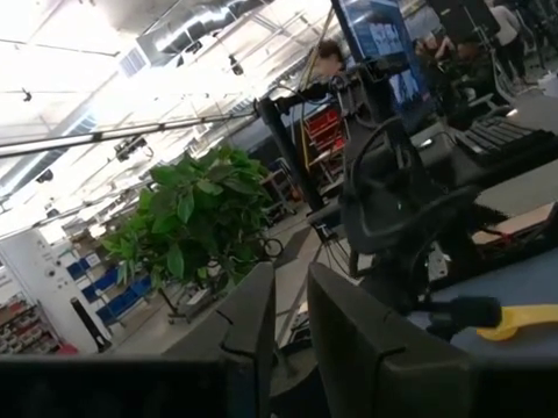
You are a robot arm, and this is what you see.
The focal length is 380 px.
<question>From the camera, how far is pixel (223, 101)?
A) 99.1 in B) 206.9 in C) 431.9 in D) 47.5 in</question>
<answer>B)</answer>
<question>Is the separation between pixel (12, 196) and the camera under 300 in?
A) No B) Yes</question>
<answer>B)</answer>
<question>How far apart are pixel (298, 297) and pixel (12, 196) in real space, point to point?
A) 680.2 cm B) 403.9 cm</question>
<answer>B)</answer>
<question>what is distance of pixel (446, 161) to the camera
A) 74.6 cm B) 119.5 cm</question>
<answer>B)</answer>
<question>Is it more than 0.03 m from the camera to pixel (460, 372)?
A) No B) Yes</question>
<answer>B)</answer>
